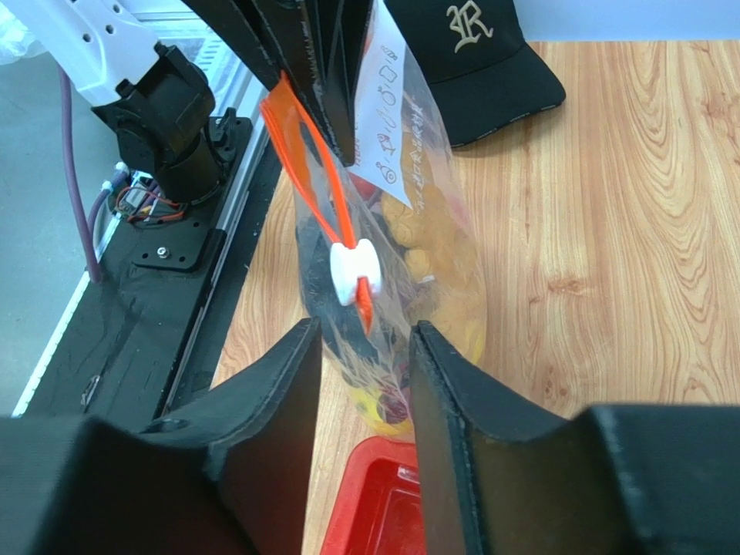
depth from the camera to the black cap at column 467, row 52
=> 497 millimetres
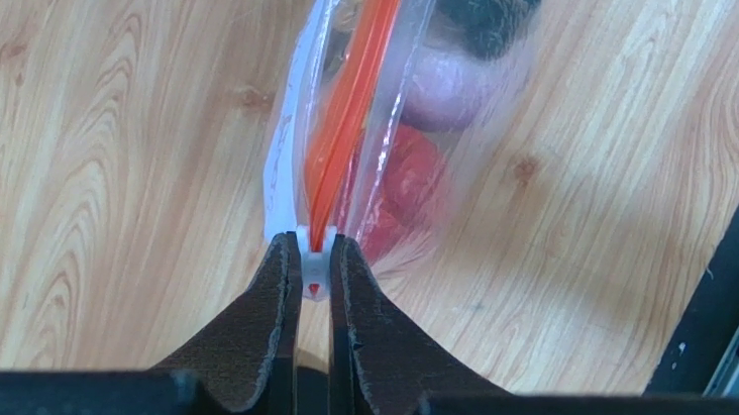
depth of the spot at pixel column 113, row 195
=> 432 millimetres
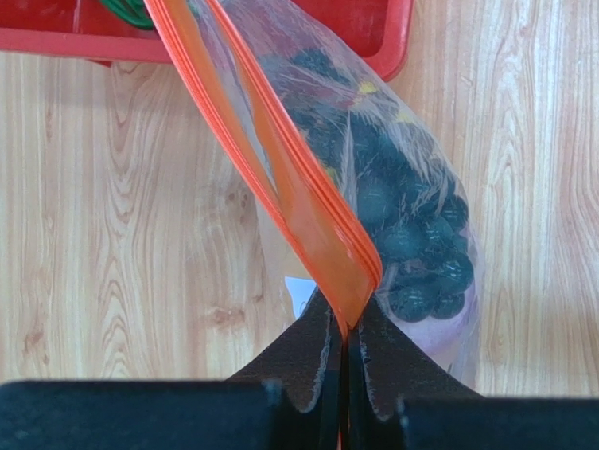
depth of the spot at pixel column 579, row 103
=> 317 millimetres
